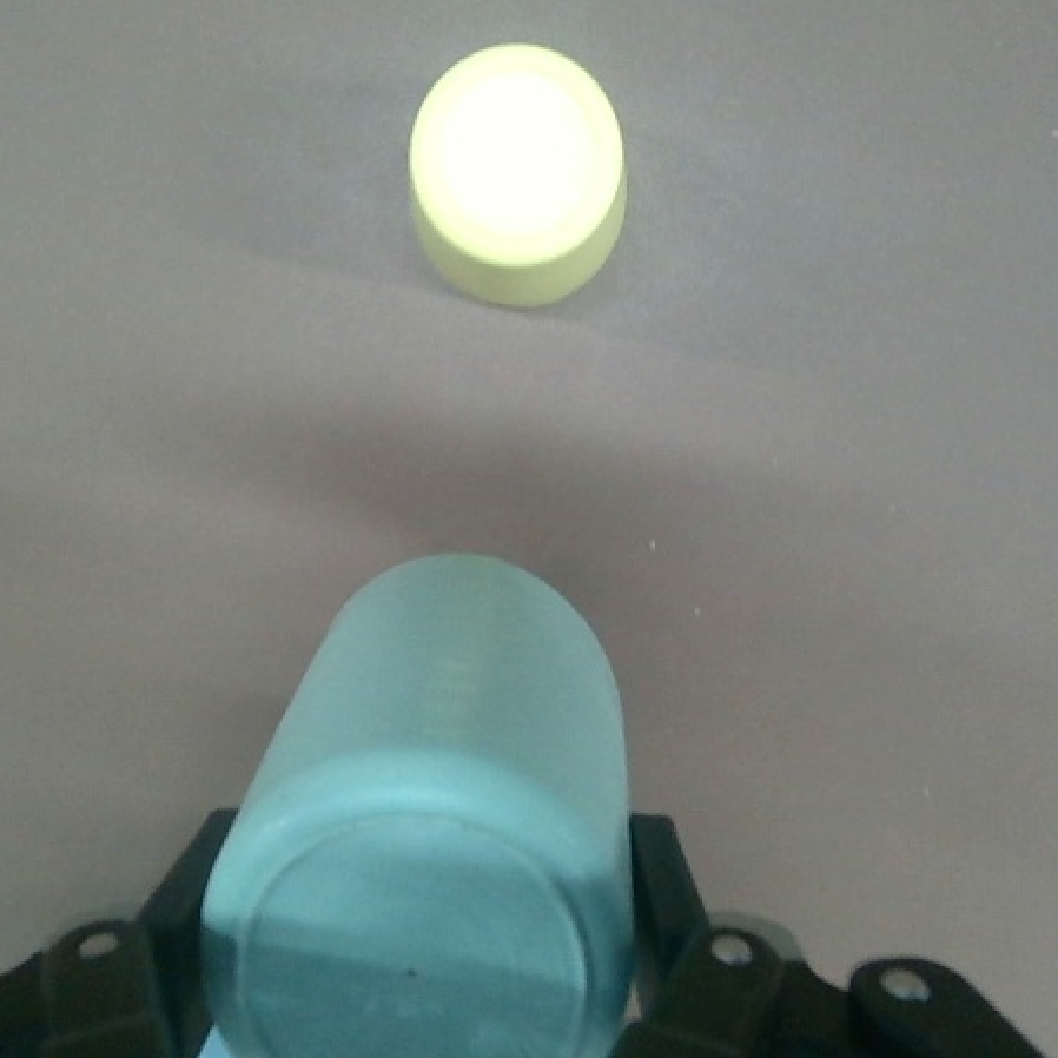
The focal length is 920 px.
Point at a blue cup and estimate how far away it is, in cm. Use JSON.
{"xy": [420, 896], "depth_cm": 11.1}
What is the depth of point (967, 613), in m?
0.350
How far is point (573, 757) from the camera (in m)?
0.128
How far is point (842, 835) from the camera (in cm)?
37.2
